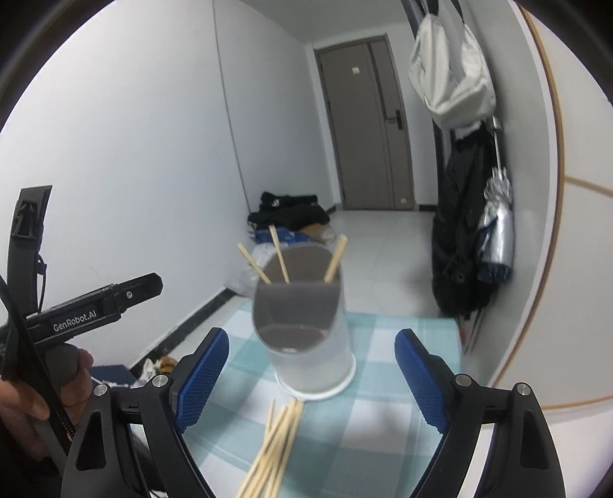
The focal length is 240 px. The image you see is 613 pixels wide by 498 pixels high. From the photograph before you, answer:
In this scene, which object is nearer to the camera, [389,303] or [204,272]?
[389,303]

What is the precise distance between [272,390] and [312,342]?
0.128 m

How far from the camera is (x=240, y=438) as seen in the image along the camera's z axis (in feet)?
0.760

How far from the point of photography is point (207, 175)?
1.156 m

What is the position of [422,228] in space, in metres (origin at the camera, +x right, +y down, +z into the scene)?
(0.947, -0.323, 1.887)

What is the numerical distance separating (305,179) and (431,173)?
1298 millimetres

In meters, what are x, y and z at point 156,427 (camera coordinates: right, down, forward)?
(-0.047, 0.048, 0.046)

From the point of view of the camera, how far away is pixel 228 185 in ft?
4.295

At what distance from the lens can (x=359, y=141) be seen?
2272 mm

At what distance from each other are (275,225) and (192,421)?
4.494ft

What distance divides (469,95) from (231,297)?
1.435 m

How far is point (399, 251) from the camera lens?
62.30 inches

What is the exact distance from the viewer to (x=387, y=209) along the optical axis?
2.516 m

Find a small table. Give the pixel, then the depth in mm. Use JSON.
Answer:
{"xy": [402, 441], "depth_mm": 200}

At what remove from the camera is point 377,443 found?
0.675ft

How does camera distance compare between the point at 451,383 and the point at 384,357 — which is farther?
the point at 384,357

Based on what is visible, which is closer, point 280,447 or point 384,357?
point 280,447

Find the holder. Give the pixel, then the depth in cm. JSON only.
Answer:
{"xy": [307, 337], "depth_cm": 25.0}

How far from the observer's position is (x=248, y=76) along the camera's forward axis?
4.160ft
